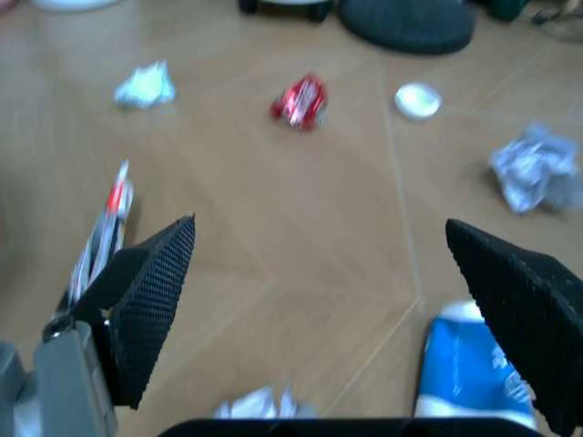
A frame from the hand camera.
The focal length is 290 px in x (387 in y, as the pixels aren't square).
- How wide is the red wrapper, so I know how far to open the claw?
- Maybe 0.080 m.
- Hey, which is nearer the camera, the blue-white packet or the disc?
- It looks like the blue-white packet is nearer.
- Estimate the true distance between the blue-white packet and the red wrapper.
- It's about 0.445 m.
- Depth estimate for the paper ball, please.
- It's about 0.461 m away.
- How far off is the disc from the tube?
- I'd say 0.634 m.
